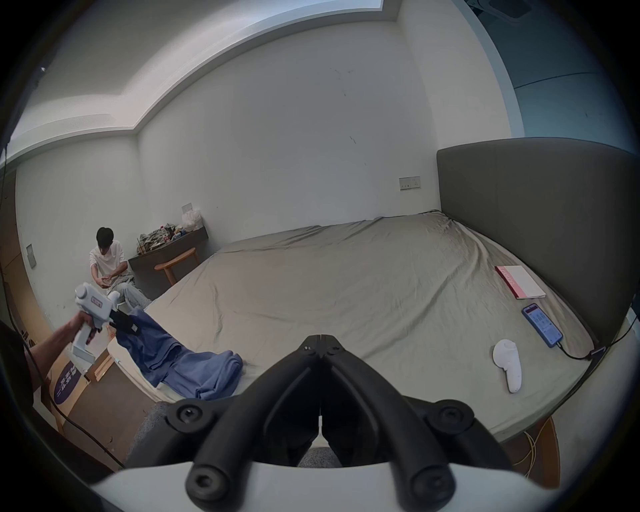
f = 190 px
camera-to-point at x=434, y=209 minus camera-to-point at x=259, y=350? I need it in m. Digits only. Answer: 0.89
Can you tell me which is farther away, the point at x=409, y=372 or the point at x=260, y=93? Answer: point at x=260, y=93
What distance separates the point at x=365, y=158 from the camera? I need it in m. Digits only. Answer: 1.30
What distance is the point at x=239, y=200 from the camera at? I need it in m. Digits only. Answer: 1.60
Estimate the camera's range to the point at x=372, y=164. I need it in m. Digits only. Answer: 1.31
